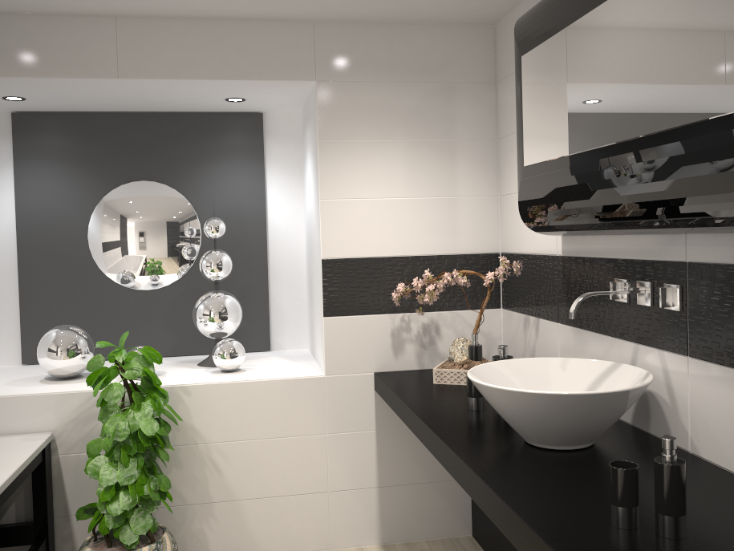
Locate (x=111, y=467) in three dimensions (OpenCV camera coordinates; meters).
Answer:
(-1.04, 0.78, 2.93)

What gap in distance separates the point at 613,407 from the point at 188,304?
2.70 m

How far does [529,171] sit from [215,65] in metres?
1.59

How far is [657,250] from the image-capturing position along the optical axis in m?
2.20

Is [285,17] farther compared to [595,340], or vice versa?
[285,17]

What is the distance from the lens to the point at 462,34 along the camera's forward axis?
3.45m

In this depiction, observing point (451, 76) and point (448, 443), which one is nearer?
point (448, 443)

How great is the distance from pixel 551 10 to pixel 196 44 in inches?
66.0

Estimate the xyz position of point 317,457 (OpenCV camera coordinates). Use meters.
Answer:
(-0.24, 0.87, 3.42)

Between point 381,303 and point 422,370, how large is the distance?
1.25 ft

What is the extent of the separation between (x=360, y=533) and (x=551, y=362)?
153cm

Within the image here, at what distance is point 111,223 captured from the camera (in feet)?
13.0

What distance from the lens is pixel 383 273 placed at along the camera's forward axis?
343 centimetres

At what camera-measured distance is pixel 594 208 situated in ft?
7.05

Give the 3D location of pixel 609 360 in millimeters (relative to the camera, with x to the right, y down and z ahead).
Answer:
(859, 301, 2527)

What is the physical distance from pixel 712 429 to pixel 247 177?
2865mm

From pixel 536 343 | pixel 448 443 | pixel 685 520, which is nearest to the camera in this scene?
pixel 685 520

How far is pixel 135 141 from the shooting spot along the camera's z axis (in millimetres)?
3988

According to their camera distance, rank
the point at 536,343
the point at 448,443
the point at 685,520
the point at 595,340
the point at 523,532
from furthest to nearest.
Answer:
the point at 536,343 > the point at 595,340 > the point at 448,443 > the point at 523,532 > the point at 685,520

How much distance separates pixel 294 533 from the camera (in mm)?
3420

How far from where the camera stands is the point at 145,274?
4.00 m

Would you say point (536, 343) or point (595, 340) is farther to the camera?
point (536, 343)

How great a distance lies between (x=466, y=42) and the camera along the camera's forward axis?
11.3 feet
